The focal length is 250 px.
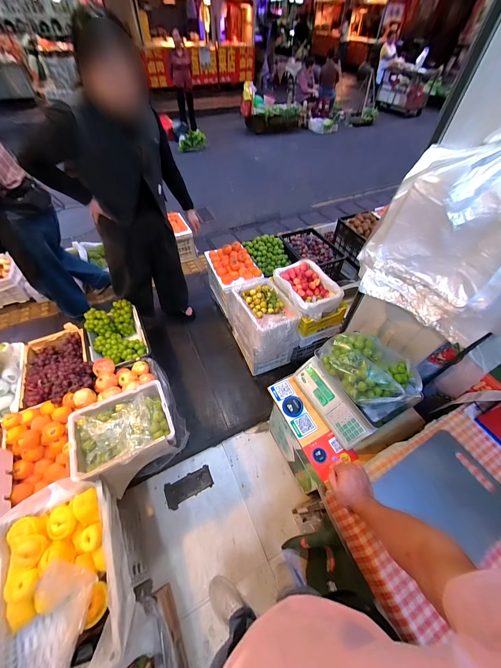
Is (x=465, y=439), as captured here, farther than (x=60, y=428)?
No

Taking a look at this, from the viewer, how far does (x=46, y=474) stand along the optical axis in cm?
115.0

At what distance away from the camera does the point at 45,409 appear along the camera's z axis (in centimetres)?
120.2

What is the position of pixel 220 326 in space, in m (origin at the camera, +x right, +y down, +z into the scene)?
(-0.225, -0.054, 1.886)

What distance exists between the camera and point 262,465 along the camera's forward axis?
1388 millimetres

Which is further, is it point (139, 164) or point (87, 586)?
point (139, 164)

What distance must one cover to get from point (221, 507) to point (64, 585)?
26.34 inches

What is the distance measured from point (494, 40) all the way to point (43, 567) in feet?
5.833

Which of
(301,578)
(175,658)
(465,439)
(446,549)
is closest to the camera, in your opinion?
(446,549)

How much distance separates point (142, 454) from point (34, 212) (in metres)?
1.434

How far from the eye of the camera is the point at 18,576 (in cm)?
79.4

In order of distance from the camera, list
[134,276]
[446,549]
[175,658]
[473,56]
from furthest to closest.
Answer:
[134,276] → [175,658] → [473,56] → [446,549]

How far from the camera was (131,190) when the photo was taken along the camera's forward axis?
1.123 meters

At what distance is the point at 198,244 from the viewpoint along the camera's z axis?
262.6 centimetres

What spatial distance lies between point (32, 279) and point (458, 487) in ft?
7.446

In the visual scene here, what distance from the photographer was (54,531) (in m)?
0.867

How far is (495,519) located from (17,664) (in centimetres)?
145.7

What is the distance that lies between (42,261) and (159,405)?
3.954 feet

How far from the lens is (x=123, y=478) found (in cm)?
103.8

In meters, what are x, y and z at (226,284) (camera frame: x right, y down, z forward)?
(-0.151, -0.314, 1.572)

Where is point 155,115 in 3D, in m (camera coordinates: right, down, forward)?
(-0.413, -0.949, 1.076)

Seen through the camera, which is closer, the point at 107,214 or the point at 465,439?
the point at 465,439

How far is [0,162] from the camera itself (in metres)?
1.210
